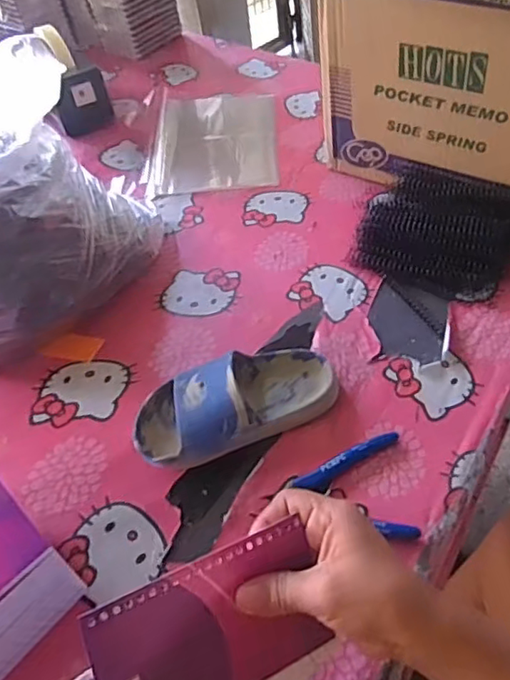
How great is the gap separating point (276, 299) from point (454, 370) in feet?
0.68

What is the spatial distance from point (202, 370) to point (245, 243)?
22.8 centimetres

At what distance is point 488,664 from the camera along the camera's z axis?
330 mm

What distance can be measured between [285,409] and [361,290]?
17.8cm

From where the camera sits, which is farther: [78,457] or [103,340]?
[103,340]

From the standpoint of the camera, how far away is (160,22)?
1052 millimetres

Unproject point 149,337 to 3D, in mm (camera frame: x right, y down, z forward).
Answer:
(-103, -8, 620)

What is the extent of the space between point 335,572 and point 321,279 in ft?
1.18

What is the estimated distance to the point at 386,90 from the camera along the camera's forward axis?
62.2 cm

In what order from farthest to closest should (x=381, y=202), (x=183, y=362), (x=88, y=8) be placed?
(x=88, y=8) > (x=381, y=202) > (x=183, y=362)

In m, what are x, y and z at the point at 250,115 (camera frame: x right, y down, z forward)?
(-0.004, -0.360, 0.884)

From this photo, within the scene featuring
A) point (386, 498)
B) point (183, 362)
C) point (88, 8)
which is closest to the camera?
point (386, 498)

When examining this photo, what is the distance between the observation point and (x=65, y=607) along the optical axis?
1.530 ft

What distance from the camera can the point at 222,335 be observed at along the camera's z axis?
0.61 metres

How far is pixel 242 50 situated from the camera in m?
1.04

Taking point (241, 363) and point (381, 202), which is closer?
point (241, 363)

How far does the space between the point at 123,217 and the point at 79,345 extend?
5.77 inches

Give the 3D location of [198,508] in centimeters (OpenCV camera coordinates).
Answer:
(-4.0, 13.1, 49.7)

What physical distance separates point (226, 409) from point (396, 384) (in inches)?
6.42

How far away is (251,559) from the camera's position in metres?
0.37

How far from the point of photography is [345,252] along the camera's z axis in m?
0.65

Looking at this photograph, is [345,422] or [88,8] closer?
[345,422]

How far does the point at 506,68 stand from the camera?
0.53 metres
